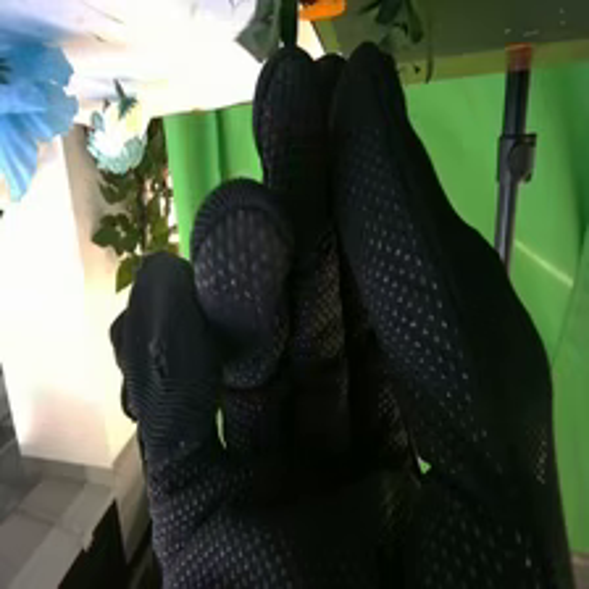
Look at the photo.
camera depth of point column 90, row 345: 271 cm
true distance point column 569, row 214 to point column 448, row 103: 45 cm
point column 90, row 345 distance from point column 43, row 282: 51 cm
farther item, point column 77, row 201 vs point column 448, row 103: point column 77, row 201
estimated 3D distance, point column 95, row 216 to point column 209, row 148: 209 cm
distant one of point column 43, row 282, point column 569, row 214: point column 43, row 282
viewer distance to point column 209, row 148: 122 cm
